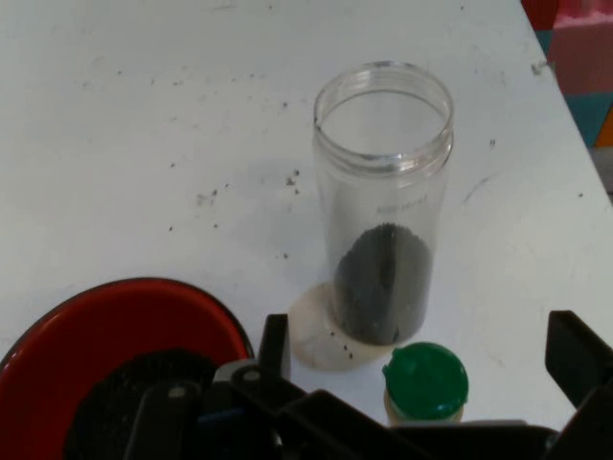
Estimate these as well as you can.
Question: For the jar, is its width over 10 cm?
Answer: No

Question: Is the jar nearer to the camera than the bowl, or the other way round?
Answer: jar

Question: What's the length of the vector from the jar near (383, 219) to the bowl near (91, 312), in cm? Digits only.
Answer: 19.5

